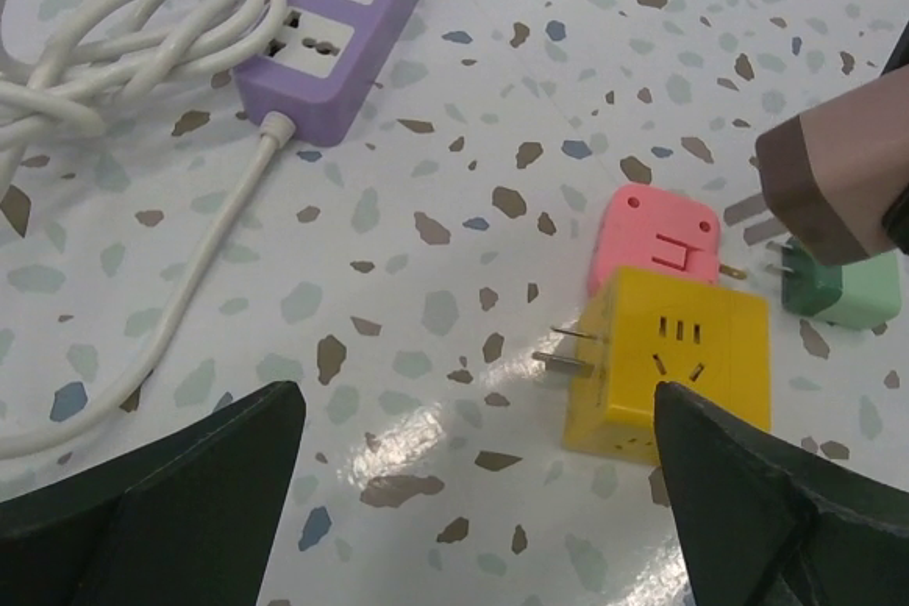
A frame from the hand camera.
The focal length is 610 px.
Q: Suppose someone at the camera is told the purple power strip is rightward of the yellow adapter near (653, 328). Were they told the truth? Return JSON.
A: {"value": "no"}
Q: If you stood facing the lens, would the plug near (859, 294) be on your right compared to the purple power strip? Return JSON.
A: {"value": "no"}
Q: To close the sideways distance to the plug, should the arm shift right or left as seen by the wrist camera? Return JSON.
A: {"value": "right"}
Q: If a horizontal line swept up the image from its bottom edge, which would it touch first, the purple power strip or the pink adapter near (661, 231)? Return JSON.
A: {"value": "the pink adapter"}
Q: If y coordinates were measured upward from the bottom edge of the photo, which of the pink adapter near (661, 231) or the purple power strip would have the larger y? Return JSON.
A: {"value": "the purple power strip"}
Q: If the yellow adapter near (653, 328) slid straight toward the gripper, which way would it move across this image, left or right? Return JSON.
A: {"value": "left"}
